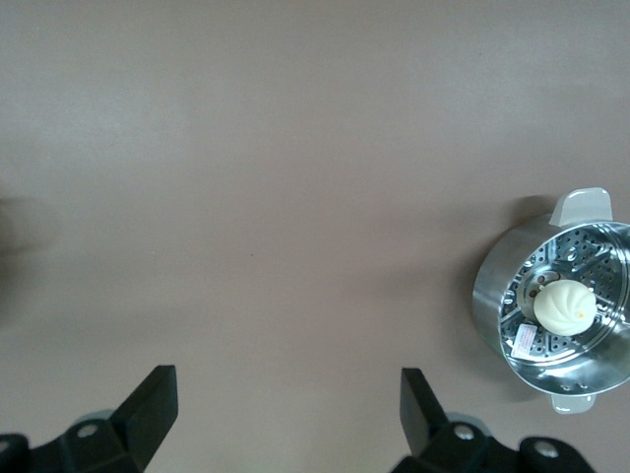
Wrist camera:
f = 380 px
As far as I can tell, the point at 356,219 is 52 centimetres from the camera.
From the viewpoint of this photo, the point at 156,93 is 47 centimetres away.
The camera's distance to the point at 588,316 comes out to 50 centimetres.
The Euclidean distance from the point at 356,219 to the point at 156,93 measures 30 centimetres.
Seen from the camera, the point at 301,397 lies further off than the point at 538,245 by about 12 centimetres.
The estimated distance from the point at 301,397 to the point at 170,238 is 30 centimetres.
